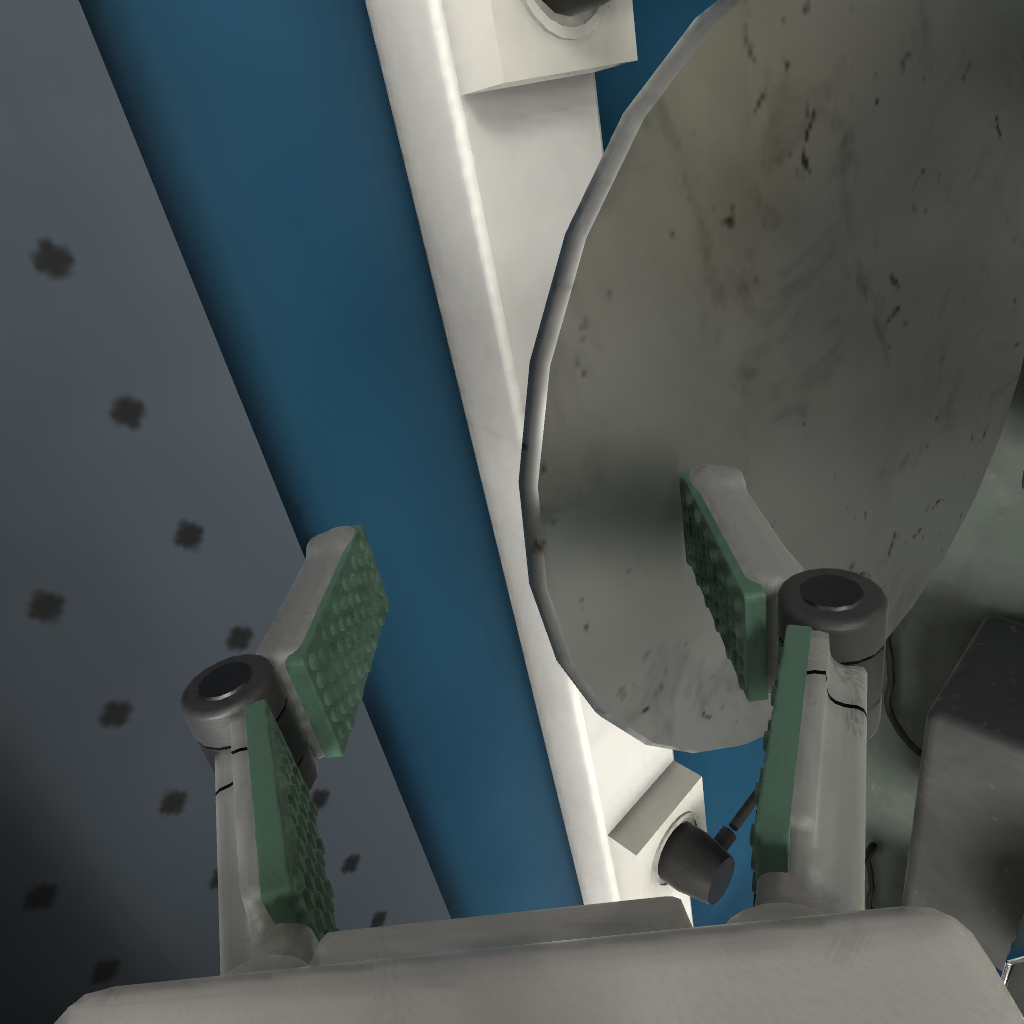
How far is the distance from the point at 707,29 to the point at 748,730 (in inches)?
7.30

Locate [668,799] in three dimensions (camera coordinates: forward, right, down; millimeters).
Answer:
(397, 90, 166)

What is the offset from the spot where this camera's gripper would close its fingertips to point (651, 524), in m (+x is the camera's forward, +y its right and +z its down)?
(0.003, 0.029, -0.008)

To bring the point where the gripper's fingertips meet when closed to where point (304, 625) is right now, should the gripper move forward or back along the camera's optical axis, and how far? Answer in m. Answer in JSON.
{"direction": "back", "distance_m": 0.029}

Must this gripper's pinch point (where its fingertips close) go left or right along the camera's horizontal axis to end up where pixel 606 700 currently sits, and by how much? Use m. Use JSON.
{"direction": "right", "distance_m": 0.020}

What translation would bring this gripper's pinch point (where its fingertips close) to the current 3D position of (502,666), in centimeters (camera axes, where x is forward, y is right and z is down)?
(18.6, -0.8, 6.6)

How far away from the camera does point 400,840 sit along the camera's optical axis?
0.300 metres

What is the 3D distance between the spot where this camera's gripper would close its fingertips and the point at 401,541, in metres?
0.133

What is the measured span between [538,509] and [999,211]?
0.177 meters

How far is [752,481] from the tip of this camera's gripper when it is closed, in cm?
6.5

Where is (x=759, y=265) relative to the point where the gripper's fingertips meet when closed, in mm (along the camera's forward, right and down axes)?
(-4, 52, -66)

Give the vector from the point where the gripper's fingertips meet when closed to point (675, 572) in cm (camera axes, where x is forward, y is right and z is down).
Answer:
(1.3, 3.7, 0.4)

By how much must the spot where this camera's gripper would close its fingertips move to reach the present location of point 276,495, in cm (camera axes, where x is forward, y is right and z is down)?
(6.5, -8.0, -1.7)

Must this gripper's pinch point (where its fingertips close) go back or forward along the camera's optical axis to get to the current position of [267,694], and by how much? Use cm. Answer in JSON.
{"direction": "back", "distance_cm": 4.3}

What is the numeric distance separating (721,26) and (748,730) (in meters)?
0.185

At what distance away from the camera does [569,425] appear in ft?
0.451

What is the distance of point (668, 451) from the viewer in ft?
0.512

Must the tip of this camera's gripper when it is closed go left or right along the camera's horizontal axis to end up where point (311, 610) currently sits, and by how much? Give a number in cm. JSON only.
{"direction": "left", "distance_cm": 4.2}

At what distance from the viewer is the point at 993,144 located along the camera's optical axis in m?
0.192

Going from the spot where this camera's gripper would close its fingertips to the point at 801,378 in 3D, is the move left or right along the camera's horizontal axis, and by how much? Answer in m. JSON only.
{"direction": "right", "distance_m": 0.070}
